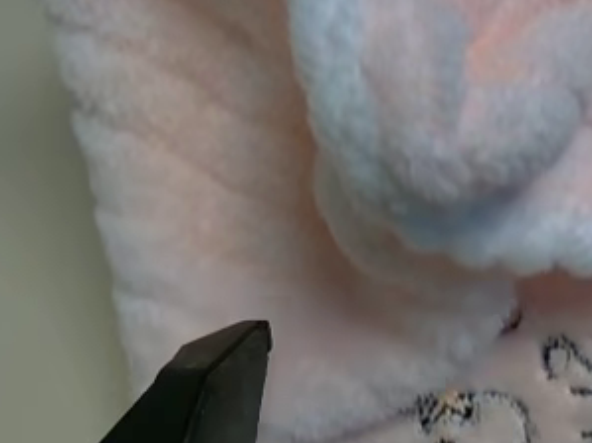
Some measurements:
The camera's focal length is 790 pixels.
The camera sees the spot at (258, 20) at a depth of 13.7 centimetres.
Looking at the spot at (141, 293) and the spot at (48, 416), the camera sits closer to the spot at (141, 293).
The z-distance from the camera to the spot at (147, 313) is 14.1 centimetres.
